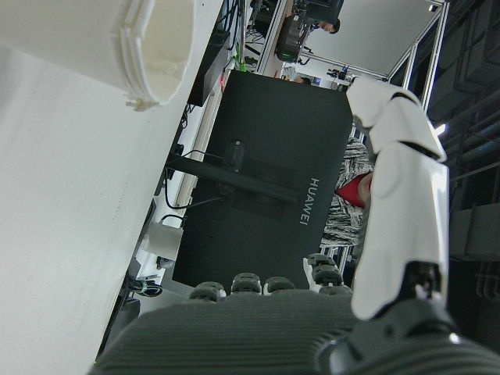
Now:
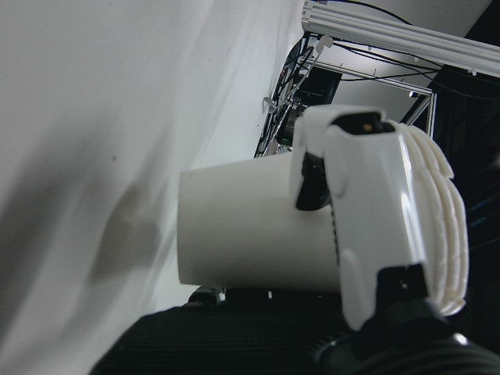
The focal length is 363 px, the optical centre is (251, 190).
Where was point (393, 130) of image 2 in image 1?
on the gripper
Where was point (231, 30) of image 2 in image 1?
out of view
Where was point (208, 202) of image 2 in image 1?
out of view
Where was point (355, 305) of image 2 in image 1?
on the gripper
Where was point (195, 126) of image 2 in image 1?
out of view
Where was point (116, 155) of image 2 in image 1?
out of view
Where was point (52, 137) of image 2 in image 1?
out of view
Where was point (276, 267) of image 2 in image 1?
out of view
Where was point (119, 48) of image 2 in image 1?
out of view
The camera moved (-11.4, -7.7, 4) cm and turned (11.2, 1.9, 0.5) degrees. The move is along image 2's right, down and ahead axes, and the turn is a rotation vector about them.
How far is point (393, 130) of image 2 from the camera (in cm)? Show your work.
In image 1: it moves with the camera, so can't triangulate
Depth ≈ 7.5 cm
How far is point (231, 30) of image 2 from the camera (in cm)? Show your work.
In image 1: out of view, so can't triangulate
Depth ≈ 26.7 cm
